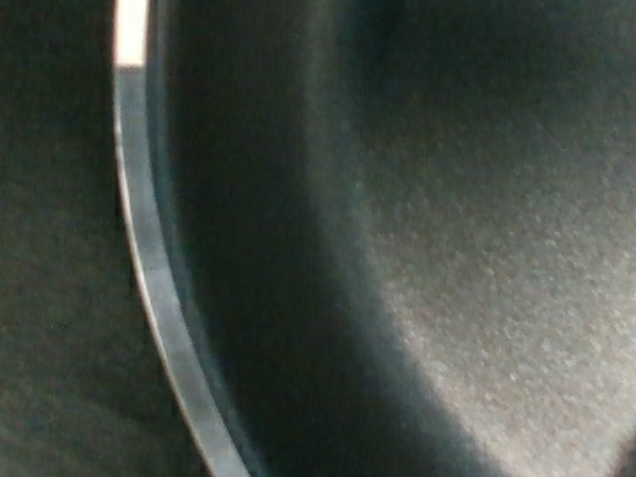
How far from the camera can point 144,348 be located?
0.632ft

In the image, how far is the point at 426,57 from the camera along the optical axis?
18.4cm

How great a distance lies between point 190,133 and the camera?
0.16 metres

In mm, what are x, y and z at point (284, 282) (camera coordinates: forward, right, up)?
(174, -5, -7)

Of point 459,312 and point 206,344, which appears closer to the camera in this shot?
point 206,344

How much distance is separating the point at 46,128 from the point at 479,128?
7.5cm

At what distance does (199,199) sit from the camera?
0.531 feet

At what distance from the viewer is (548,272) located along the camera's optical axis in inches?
7.22

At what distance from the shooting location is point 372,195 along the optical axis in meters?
0.18

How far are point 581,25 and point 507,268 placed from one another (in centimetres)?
4.4

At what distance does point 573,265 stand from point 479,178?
2.2cm

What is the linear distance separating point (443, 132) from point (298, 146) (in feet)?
0.08

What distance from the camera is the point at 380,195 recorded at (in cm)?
18.5

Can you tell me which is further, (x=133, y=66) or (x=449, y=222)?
(x=449, y=222)

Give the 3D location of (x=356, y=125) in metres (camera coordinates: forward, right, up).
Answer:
(0.185, 0.007, 0.020)

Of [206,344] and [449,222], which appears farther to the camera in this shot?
[449,222]

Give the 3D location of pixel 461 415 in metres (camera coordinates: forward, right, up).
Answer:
(0.184, 0.025, -0.030)

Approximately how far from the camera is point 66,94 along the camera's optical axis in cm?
19.2

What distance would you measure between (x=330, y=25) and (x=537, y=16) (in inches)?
1.40

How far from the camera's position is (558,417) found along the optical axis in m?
0.18

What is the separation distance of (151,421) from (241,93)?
2.42 inches
